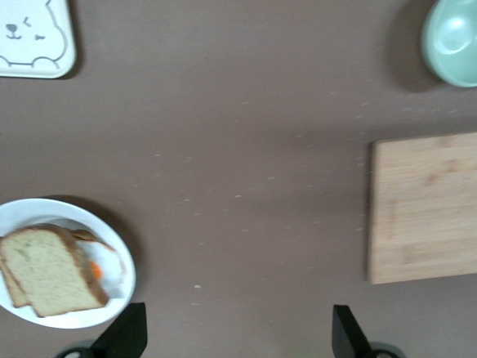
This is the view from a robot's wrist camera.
pre-approach end effector alignment for the white plate seen at (x=20, y=212) (inches; positive means right and down) = (-13, 0)
gripper-frame in-plane end effector move to the wooden cutting board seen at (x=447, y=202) (inches; count right and down as positive) = (11, -1)
required lateral move for the bread seen at (x=44, y=261) = left
the white plate seen at (x=20, y=212) offset from the gripper tips along pointing direction (inches) = 11
